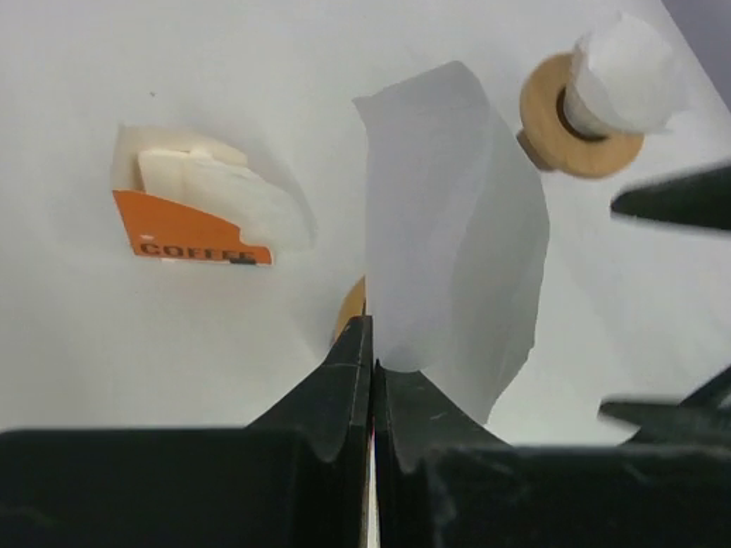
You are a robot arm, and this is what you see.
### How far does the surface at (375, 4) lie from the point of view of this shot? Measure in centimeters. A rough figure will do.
63 centimeters

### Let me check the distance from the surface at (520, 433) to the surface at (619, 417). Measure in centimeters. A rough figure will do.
44 centimeters

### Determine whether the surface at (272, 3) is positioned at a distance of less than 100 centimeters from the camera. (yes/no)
Yes

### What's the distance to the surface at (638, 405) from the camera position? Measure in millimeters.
148 millimeters

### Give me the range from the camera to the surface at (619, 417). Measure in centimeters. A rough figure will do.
15 centimeters

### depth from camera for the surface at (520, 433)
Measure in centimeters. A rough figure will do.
56 centimeters

